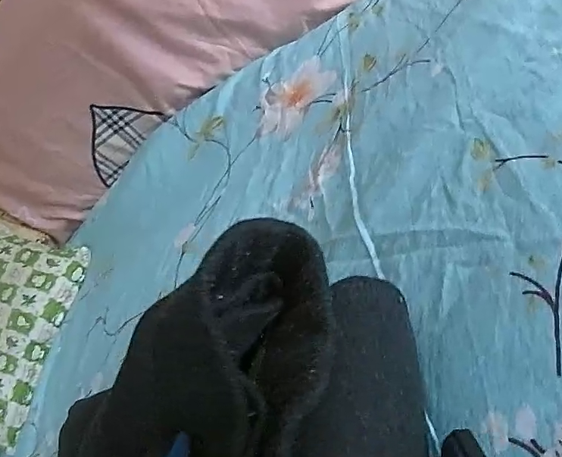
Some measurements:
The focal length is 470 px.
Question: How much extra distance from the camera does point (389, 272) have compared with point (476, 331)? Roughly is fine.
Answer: Approx. 6 cm.

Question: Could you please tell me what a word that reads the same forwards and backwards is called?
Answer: A palindrome

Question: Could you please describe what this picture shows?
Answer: It shows a light blue floral sheet with dark, soft-looking fabric in the foreground, and pink fabric and green-and-white checked fabric along the left side.

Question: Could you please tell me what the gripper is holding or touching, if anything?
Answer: Dark, fuzzy fabric is right in front of the camera, but it isn't clear whether the gripper is holding it.

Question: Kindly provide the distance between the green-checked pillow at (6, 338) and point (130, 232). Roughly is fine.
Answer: Approx. 26 cm.

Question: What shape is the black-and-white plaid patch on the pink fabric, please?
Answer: Roughly triangular

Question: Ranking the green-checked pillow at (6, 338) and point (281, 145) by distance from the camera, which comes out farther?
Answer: The green-checked pillow at (6, 338).

